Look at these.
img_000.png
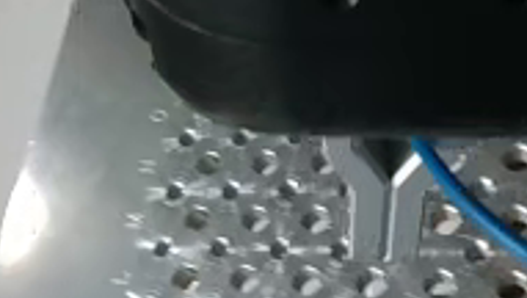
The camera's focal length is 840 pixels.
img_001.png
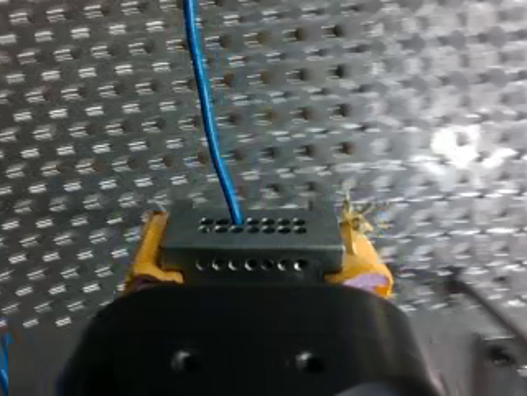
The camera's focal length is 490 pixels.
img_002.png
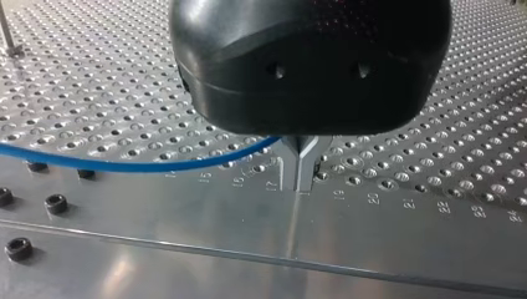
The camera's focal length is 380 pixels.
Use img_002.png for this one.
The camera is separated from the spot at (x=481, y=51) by 0.450m.
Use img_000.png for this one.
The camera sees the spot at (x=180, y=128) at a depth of 0.291m.
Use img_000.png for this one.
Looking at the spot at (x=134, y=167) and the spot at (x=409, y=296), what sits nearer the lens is the spot at (x=409, y=296).
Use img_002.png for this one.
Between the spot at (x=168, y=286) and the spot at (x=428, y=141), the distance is 0.207m.
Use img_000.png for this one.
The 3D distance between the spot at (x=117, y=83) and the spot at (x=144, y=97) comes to 0.014m.
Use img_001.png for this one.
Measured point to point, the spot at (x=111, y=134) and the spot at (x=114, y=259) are 0.071m apart.
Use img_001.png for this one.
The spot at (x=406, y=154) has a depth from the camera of 0.267m.
